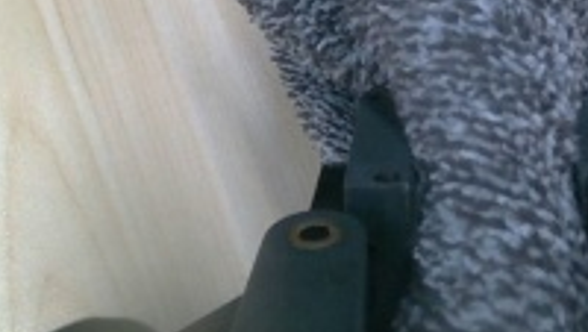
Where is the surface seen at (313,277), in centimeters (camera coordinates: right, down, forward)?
(0.2, 1.1, 6.4)

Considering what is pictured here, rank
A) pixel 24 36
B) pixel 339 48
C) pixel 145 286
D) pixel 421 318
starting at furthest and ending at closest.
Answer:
pixel 24 36, pixel 145 286, pixel 339 48, pixel 421 318

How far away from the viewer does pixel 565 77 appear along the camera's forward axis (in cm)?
7.7

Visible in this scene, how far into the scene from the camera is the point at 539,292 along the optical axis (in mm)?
67

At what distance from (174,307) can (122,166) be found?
36mm

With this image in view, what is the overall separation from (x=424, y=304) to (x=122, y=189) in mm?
103

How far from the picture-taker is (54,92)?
0.560 ft

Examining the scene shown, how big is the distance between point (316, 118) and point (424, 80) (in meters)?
0.04

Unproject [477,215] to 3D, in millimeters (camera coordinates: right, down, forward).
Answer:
(21, 6, 71)

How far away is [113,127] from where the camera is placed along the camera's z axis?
16.5 centimetres

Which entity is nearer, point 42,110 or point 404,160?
point 404,160

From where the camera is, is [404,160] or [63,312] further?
[63,312]

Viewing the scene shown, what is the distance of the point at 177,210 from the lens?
0.16 metres

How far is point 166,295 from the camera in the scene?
0.489ft

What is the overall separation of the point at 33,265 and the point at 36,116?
37 mm

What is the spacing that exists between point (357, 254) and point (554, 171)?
0.03 meters

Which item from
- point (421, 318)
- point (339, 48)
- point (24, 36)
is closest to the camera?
point (421, 318)

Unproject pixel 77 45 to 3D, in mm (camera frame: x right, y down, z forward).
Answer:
(-54, -32, 175)

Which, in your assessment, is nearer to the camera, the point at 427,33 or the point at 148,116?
the point at 427,33

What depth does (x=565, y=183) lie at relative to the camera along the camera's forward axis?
0.234 feet

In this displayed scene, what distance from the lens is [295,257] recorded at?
0.220ft

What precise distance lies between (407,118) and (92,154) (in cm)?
10.4

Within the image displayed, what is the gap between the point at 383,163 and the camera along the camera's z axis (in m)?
0.07
